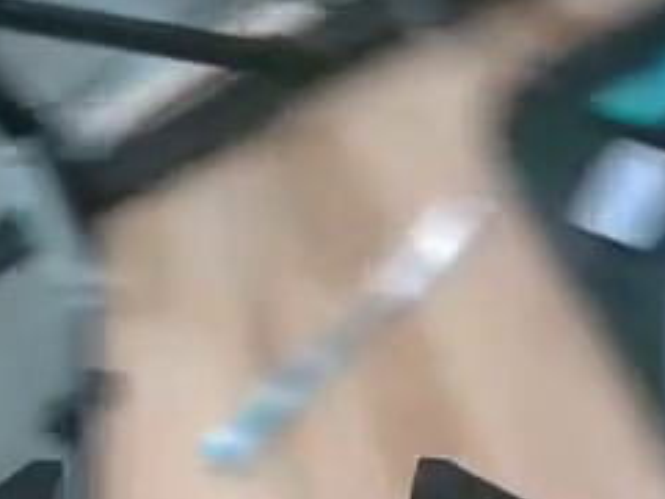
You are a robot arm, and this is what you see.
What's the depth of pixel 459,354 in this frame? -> 19.7 inches.
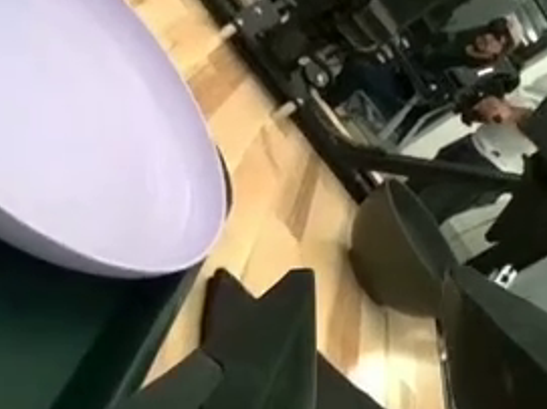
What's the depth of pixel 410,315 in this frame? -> 26.0 inches.
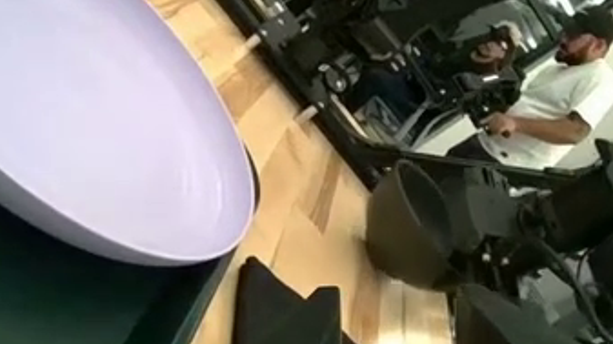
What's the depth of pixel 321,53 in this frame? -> 29.3 inches.
